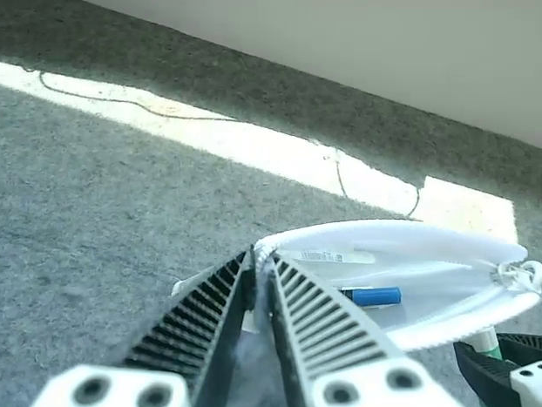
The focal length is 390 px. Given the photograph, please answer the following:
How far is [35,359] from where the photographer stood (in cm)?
25.6

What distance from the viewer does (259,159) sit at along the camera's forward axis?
0.399 meters

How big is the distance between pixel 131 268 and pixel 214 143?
15.1cm

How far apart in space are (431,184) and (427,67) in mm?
142

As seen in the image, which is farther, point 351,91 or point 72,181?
point 351,91

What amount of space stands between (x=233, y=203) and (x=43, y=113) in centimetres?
19.1

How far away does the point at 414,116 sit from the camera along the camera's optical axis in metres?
0.507

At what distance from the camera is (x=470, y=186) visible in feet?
1.532

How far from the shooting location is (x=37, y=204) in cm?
31.1

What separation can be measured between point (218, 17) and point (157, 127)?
0.161m

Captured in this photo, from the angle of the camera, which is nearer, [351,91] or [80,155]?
[80,155]

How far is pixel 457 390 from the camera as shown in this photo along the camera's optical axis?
32.6cm

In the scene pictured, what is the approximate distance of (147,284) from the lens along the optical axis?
301 mm

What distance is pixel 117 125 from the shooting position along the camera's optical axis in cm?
37.3

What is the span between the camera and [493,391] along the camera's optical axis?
180mm

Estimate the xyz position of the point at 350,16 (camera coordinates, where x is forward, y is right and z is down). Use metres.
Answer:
(0.430, 0.087, -0.204)

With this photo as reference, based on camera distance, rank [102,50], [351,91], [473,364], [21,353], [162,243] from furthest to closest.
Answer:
[351,91]
[102,50]
[162,243]
[21,353]
[473,364]

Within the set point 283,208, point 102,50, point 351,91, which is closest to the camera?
point 283,208

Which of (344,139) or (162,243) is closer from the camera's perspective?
(162,243)

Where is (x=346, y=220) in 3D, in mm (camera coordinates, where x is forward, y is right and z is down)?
(392, 75, 16)

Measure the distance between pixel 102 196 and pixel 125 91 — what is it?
0.128 meters

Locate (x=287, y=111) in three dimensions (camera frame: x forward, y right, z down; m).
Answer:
(0.448, 0.018, -0.105)

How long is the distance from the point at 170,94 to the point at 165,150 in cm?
7.5
